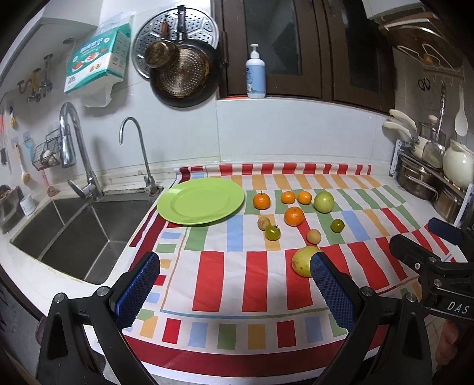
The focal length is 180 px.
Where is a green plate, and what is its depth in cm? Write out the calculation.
Position in the image: (201, 201)
Edge pixels: (156, 207), (244, 194)
Size in pixels = sqrt((244 - 156)^2 + (207 - 194)^2) = 89 px
Physical size ≈ 22.1 cm
Depth = focal length * physical size / size in pixels = 180 * 22.1 / 89 = 44.7 cm
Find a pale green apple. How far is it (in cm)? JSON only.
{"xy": [323, 202], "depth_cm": 37.6}
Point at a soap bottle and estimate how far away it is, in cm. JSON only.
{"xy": [255, 74], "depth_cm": 45.0}
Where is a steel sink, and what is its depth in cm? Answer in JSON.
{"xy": [80, 231], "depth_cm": 47.8}
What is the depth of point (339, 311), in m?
0.064
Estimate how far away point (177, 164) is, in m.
0.601
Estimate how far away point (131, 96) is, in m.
0.469
